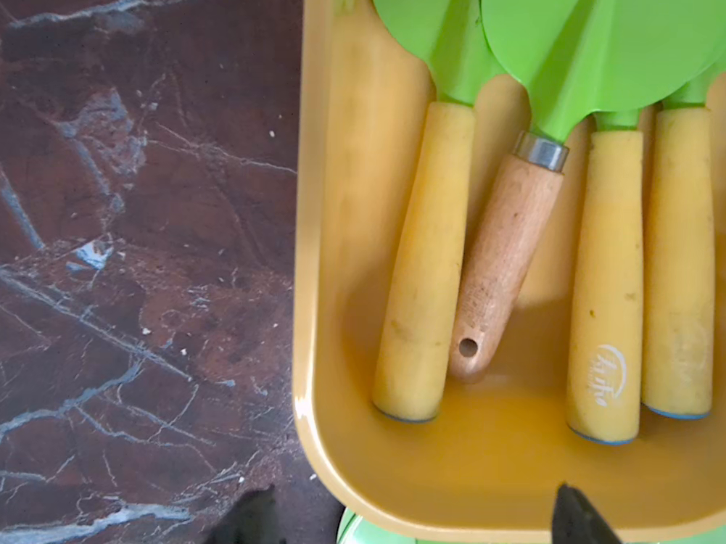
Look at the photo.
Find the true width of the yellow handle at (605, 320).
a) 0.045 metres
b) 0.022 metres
b) 0.022 metres

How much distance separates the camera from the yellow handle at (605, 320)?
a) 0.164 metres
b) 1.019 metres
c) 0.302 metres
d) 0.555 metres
a) 0.164 metres

